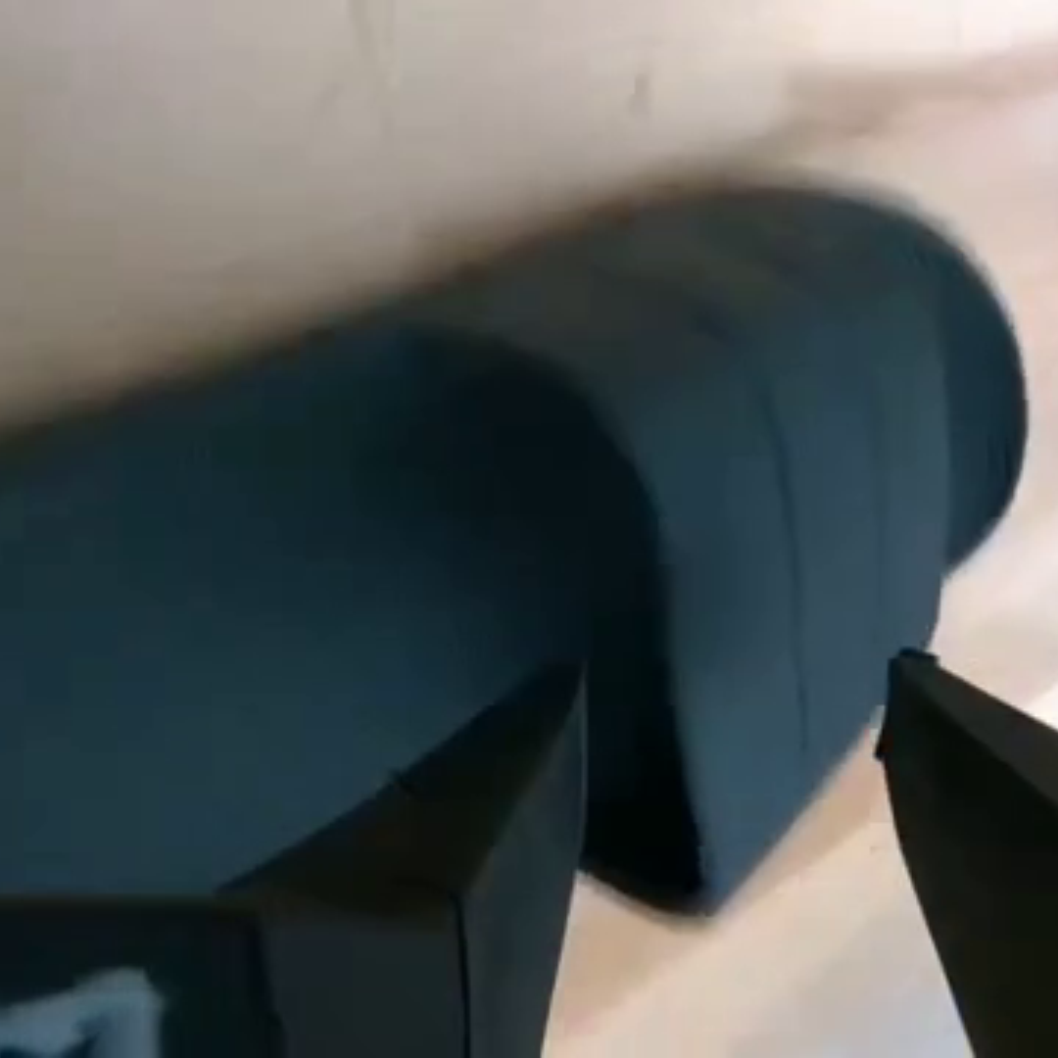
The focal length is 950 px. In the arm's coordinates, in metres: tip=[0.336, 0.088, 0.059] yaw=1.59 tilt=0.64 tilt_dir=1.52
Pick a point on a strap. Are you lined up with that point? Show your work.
Strap: at (783, 501)
Where the gripper would land if it went straight down: (632, 632)
Gap right in the image ≈ 0.026 m
Gap up in the image ≈ 0.012 m
Image right, in the arm's axes = (cos(yaw), sin(yaw)) = (cos(1.59), sin(1.59)) = (-0.019, 1.000)
Image up, in the arm's axes = (-sin(yaw), cos(yaw)) = (-1.000, -0.019)
Move = gap right × image right + gap up × image up = 0.026 × (-0.019, 1.000) + 0.012 × (-1.000, -0.019) = (-0.012, 0.026) m
Target = tip + move = (0.336, 0.088) + (-0.012, 0.026) = (0.324, 0.114) m
Distance to move = √((-0.012)² + 0.026²) = 0.029 m
Lined up (within 0.02 m)? 0.029 ≥ 0.02, so no
